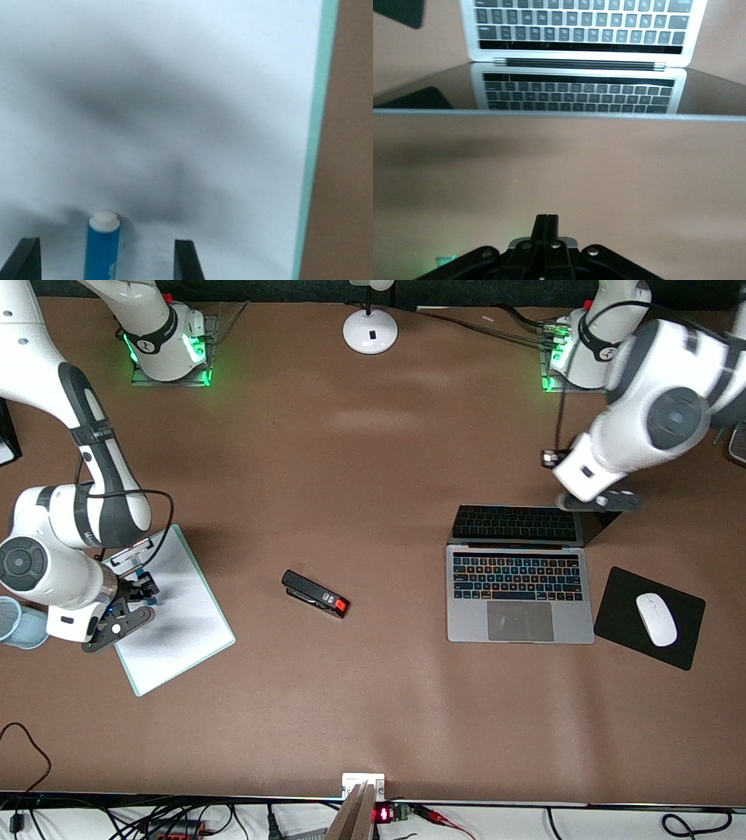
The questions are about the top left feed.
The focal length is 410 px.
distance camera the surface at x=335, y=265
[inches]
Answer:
9.1
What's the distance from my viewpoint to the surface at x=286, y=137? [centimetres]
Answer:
20.9
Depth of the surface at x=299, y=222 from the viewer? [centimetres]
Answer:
22.2
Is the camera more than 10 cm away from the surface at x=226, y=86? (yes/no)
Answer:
Yes
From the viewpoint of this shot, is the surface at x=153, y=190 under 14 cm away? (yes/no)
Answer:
No
